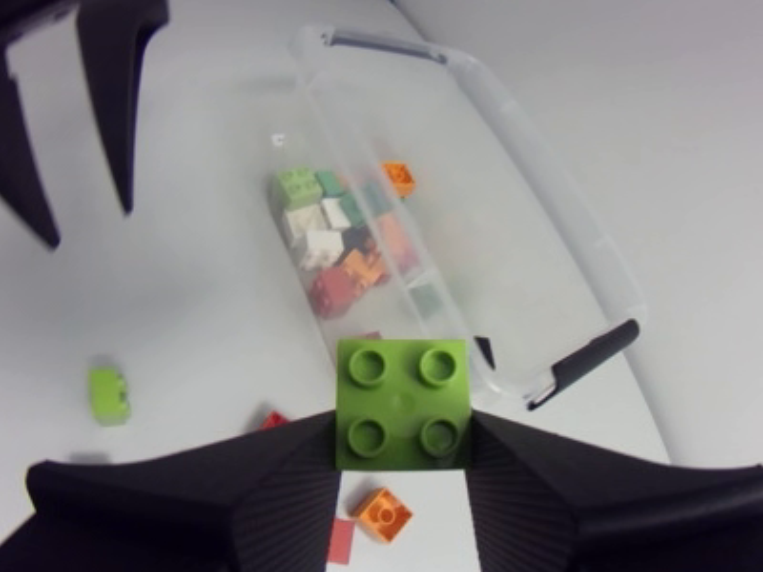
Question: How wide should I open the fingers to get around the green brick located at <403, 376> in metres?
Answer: 0.030 metres

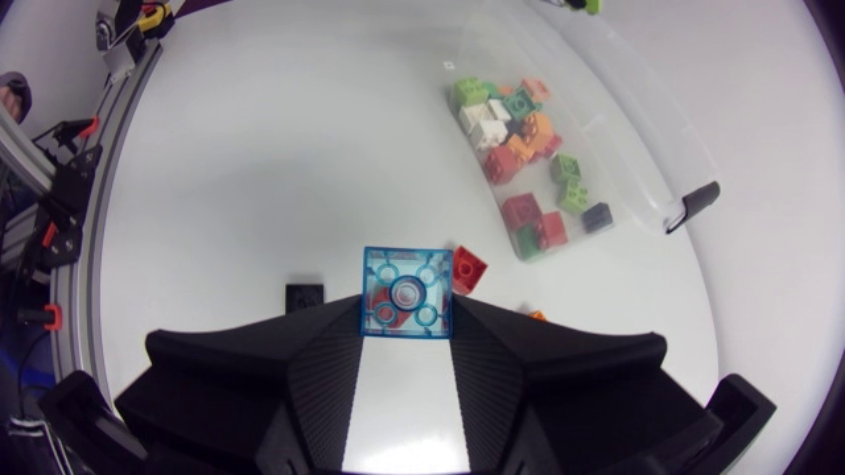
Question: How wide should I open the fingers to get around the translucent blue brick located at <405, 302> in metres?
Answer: 0.029 metres

